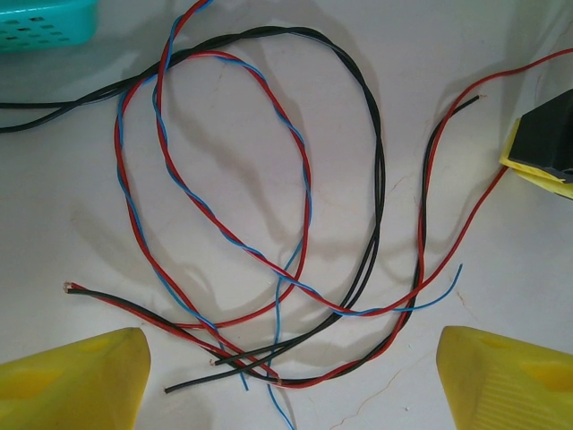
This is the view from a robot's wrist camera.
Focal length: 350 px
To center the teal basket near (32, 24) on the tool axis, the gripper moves 4.9 in to the left and 3.2 in up.
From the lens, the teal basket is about 6.6 in away.
